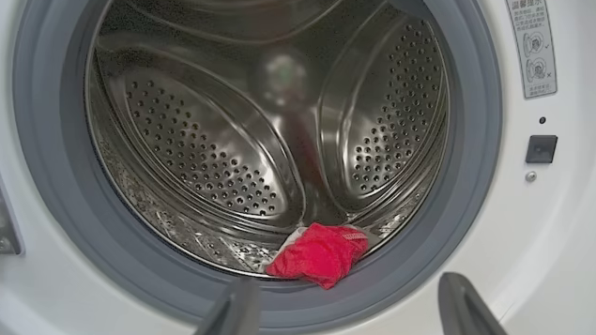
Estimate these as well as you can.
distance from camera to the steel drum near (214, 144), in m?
about 0.700m
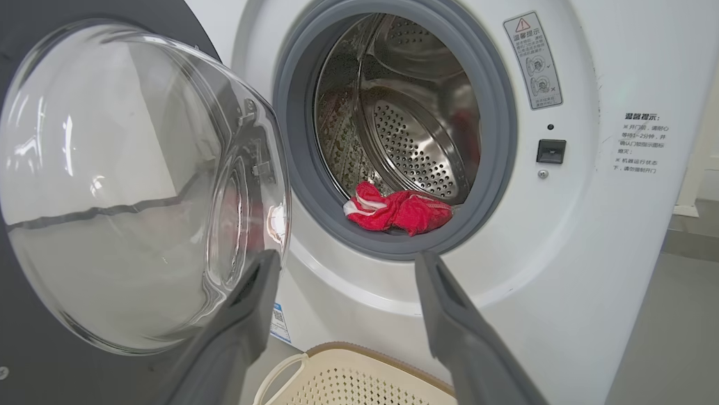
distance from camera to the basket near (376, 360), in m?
about 0.517m
